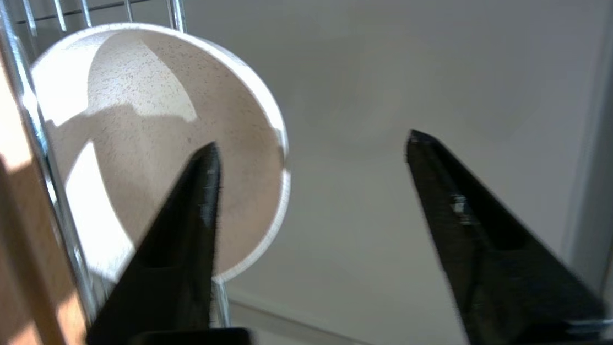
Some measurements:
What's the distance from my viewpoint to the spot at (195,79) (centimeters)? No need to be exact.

15 centimeters.

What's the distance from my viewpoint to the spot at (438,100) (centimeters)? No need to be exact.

24 centimeters.

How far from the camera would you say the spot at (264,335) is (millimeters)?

411 millimeters.

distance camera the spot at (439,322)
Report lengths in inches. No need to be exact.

12 inches.

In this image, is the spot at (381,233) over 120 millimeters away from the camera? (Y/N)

Y.

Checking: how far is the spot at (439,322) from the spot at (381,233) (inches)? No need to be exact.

3 inches.

